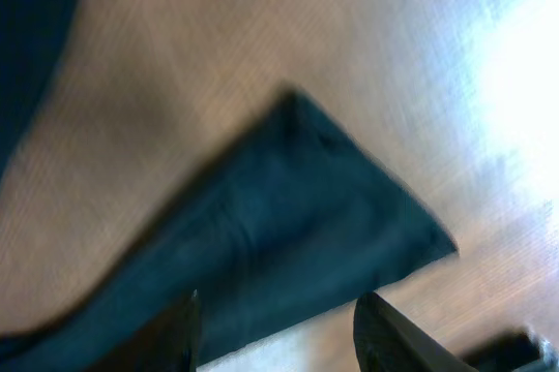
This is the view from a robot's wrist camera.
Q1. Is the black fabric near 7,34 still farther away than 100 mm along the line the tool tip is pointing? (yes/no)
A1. no

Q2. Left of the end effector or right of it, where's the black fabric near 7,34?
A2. left

